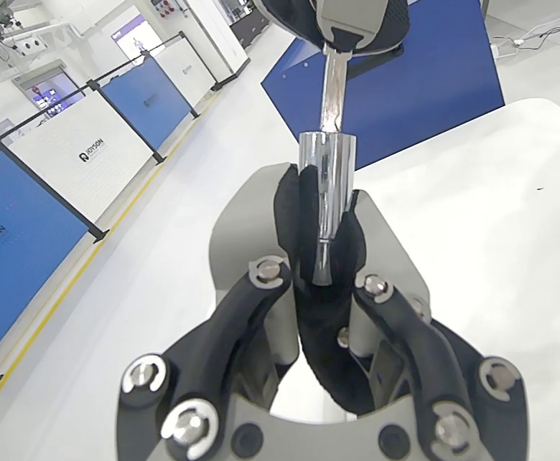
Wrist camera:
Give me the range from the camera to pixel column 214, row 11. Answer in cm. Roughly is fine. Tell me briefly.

Pixel column 214, row 11 is at a depth of 568 cm.

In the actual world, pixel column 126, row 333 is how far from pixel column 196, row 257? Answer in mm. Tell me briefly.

Straight-line distance, pixel column 126, row 333 to pixel column 196, row 257: 520 mm.

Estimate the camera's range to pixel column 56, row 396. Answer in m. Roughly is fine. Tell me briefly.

The distance between the lens and pixel column 56, row 396 is 1.90 m.

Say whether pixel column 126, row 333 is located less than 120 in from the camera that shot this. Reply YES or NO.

YES

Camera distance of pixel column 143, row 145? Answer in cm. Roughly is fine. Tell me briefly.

Pixel column 143, row 145 lies at roughly 442 cm from the camera.

